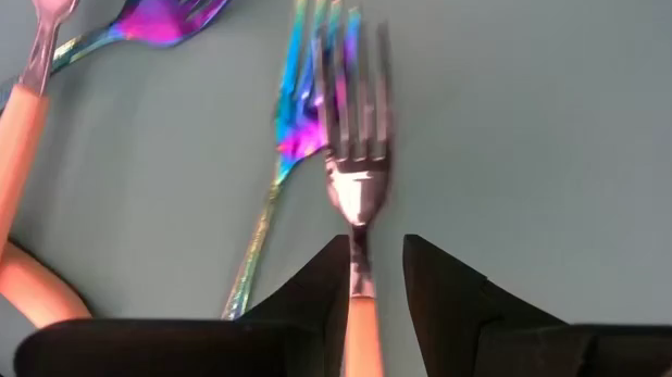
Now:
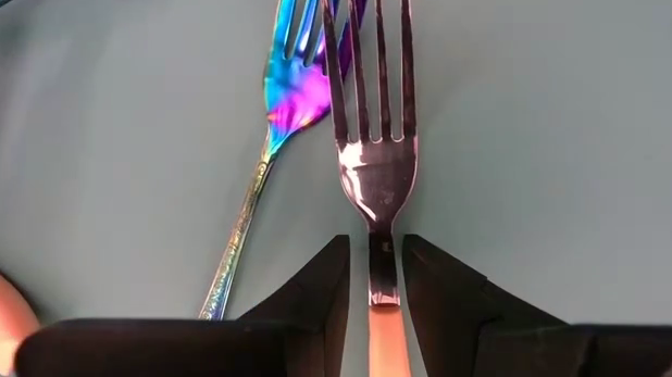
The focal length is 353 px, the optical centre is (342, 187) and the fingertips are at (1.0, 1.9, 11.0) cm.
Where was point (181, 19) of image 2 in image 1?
[206, 71]
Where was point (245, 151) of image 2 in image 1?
[259, 176]
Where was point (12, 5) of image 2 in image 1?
[73, 66]
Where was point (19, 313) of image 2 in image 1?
[76, 313]
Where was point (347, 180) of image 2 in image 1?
[333, 190]
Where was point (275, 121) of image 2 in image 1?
[283, 151]
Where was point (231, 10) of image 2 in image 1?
[245, 63]
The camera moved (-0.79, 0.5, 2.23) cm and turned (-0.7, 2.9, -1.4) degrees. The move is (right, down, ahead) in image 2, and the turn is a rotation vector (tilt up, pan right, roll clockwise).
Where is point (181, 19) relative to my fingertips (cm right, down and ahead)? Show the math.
In image 1: (206, 71)
Lens distortion: small
Without the rotation = (206, 71) rotated by (0.7, -2.9, 1.4) degrees = (187, 60)
Shift in y = 60 - 19 = 41 px
Pixels from centre = 60 - 187 = -127 px
Depth = (focal length * move down - pixels from centre * move ahead) / shift = (353 * 0.5 - (-127) * 2.23) / 41 = (176.5 - (-283.21)) / 41 = 459.71 / 41 = 11.2 cm
Right of the camera = (x - centre x) * depth / focal length = (181 - 342) * 11.2 / 353 = -5.1 cm
Down from the camera = (y - centre y) * depth / focal length = (19 - 187) * 11.2 / 353 = -5.3 cm
Offset = (right, down, depth) - fingertips = (-5.1, -5.3, 11.2) - (1.0, 1.9, 11.0) = (-6.1, -7.2, 0.2) cm
Between the fingers? no
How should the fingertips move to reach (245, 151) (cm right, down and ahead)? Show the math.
In image 1: (259, 176)
Lens distortion: small
Without the rotation = (259, 176) rotated by (0.7, -2.9, 1.4) degrees = (240, 169)
Shift in y = 169 - 151 = 18 px
Pixels from centre = 169 - 187 = -18 px
Depth = (focal length * move down - pixels from centre * move ahead) / shift = (353 * 0.5 - (-18) * 2.23) / 18 = (176.5 - (-40.14)) / 18 = 216.64 / 18 = 12.0 cm
Right of the camera = (x - centre x) * depth / focal length = (245 - 342) * 12.0 / 353 = -3.3 cm
Down from the camera = (y - centre y) * depth / focal length = (151 - 187) * 12.0 / 353 = -1.2 cm
Offset = (right, down, depth) - fingertips = (-3.3, -1.2, 12.0) - (1.0, 1.9, 11.0) = (-4.3, -3.1, 1.0) cm
Between the fingers? no
